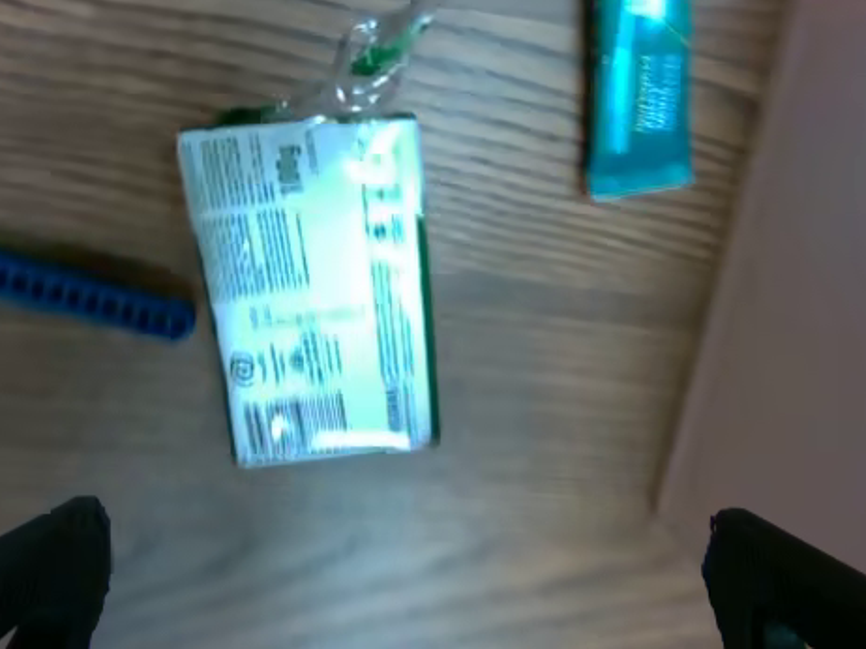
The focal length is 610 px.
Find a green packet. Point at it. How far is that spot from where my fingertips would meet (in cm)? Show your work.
Where the fingertips would meet: at (406, 529), depth ≈ 9.5 cm
Green packet: at (642, 154), depth ≈ 17.3 cm
Ahead = object depth − fingertip depth = 17.3 − 9.5 = 7.8 cm
Right of the fingertips ≈ 6.7 cm
Down from the fingertips ≈ -7.9 cm
Total distance = √(ahead² + right² + down²) = √(7.8² + 6.7² + (-7.9)²) = 13.0 cm
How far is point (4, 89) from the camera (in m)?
0.149
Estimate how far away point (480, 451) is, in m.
0.198
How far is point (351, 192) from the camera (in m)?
0.143
